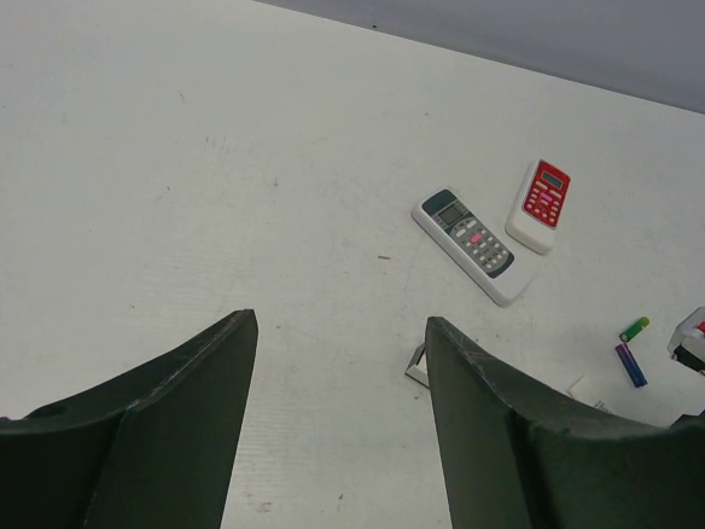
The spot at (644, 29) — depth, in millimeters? 684 millimeters
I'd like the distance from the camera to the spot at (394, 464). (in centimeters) 35.2 centimeters
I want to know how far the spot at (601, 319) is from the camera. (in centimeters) 48.5 centimeters
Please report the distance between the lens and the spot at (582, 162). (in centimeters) 61.2 centimeters
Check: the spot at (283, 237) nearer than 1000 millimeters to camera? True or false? true
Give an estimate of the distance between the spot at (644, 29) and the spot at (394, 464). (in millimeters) 711 millimeters
